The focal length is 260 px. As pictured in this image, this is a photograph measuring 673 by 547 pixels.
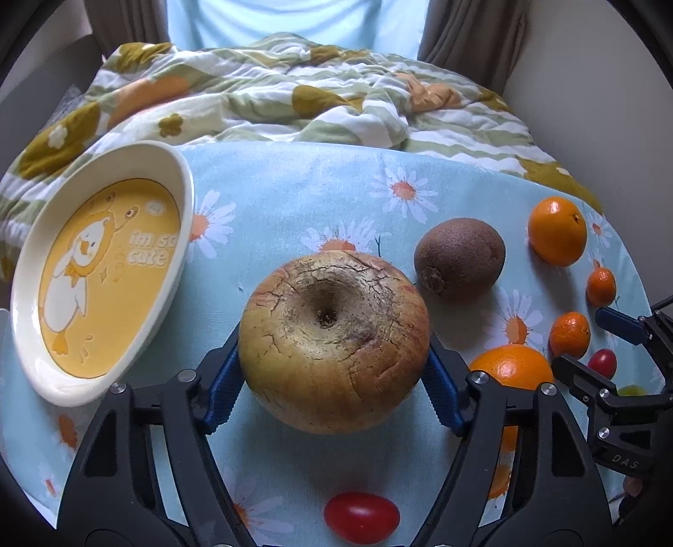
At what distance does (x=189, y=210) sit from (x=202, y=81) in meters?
0.73

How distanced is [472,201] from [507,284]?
0.07m

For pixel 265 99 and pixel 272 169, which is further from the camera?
pixel 265 99

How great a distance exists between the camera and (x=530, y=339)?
0.14 m

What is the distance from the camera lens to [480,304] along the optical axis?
0.480 ft

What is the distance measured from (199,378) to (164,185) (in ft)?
0.50

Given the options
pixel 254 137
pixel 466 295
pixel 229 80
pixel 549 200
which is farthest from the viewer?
pixel 229 80

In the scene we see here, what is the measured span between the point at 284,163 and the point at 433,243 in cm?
13.0

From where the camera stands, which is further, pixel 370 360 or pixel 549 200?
pixel 549 200

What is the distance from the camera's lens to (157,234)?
144 millimetres

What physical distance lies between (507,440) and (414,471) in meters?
0.05

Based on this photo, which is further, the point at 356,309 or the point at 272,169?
the point at 272,169

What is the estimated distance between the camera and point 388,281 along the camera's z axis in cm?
8.7

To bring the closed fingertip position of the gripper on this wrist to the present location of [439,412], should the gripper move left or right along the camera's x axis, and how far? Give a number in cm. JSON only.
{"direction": "right", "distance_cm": 3.7}

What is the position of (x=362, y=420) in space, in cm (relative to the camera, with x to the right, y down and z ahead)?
(0.9, 5.1, 7.0)

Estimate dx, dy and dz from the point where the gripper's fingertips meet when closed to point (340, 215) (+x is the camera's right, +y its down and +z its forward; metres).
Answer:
(0.004, -0.062, 0.040)

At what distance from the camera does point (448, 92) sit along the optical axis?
62.7cm

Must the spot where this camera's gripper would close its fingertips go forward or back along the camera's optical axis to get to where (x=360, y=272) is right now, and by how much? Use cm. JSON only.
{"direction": "back", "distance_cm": 4.1}

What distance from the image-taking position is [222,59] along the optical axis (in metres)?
0.56

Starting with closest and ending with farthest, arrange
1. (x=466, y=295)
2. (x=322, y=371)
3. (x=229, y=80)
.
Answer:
(x=322, y=371)
(x=466, y=295)
(x=229, y=80)

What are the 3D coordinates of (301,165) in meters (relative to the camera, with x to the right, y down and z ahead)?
(-0.026, -0.072, 0.193)

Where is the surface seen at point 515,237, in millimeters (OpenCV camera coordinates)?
(151, -16, 178)

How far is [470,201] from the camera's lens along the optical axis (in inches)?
7.51

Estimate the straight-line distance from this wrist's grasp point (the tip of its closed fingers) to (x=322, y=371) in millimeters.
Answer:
63

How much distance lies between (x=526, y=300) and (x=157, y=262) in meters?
0.25

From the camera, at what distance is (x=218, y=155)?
7.63 inches

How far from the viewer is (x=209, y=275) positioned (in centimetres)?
14.2
